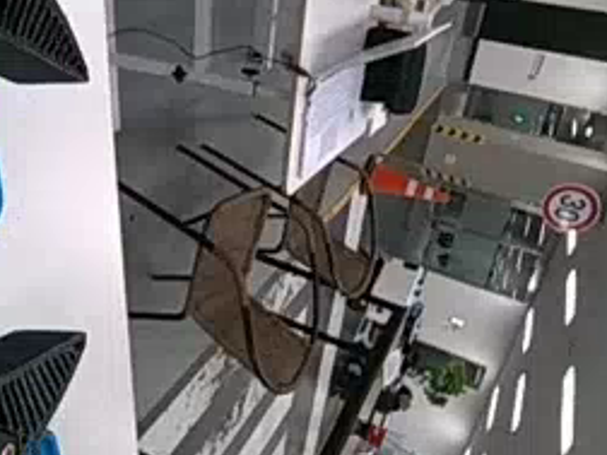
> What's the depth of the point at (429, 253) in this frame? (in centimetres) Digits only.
1024.5
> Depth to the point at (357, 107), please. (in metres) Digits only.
1.482
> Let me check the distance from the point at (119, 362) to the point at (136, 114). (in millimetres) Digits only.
1241
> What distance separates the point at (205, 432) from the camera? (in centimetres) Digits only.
328.8
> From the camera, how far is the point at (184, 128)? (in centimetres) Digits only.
200.8
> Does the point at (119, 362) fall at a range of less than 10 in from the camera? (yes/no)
No.
